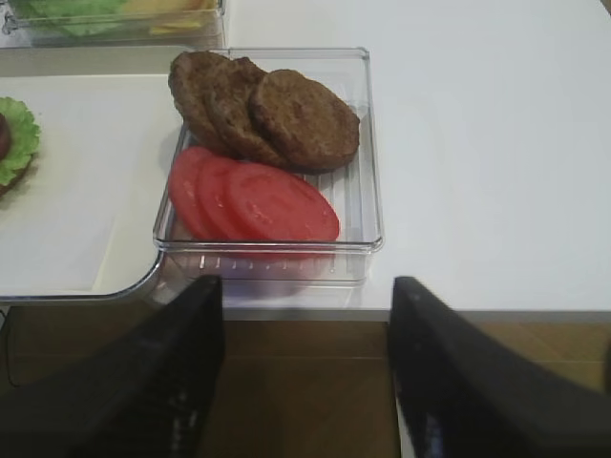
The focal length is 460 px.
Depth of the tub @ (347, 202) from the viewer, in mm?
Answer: About 343 mm.
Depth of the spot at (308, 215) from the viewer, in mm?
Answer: About 308 mm.
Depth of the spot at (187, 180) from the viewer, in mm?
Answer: About 288 mm.
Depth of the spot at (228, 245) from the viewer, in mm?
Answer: About 263 mm.
